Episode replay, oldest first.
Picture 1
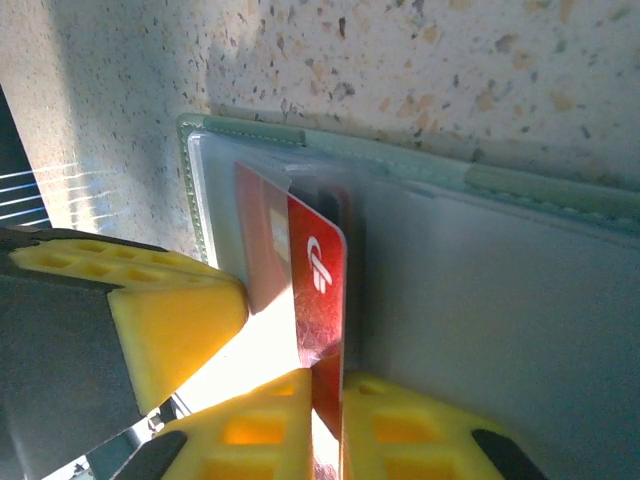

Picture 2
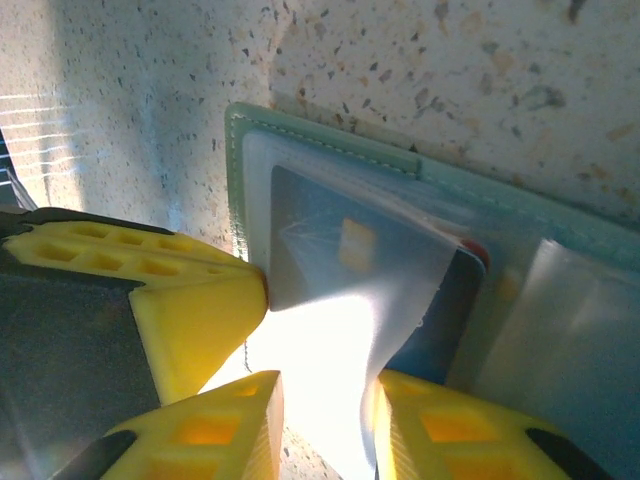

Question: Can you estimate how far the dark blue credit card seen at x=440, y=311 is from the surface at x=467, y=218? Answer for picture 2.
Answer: 2 cm

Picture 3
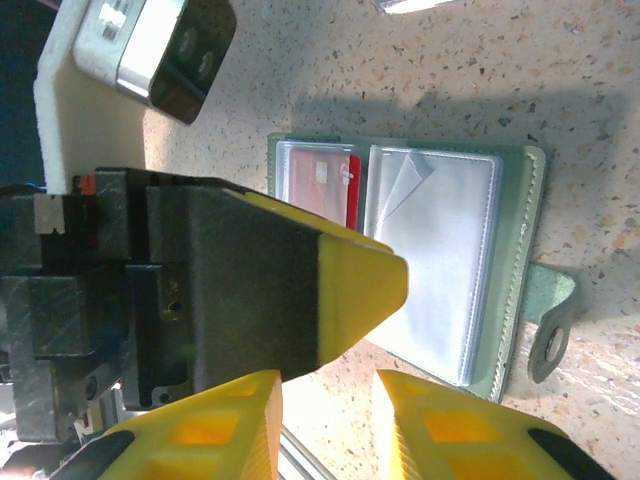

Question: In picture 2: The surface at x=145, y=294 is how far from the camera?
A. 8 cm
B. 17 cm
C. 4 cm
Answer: A.

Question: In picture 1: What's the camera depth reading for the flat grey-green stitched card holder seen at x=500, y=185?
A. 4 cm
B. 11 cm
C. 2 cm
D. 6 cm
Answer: D.

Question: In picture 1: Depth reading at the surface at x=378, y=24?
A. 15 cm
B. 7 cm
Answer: B.

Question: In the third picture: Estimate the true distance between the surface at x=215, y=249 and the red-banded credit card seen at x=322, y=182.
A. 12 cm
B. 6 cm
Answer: A.

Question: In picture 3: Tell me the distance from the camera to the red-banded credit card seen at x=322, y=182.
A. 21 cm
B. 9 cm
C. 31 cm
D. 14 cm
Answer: A.

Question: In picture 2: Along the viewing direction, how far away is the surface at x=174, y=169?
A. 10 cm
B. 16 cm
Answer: B.

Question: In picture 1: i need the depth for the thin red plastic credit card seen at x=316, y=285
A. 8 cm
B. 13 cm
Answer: A.

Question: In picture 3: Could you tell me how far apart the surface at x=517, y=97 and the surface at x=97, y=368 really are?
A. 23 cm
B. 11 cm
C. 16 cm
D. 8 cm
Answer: C.

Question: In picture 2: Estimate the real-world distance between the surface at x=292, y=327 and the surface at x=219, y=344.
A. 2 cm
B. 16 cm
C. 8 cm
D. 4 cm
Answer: A.

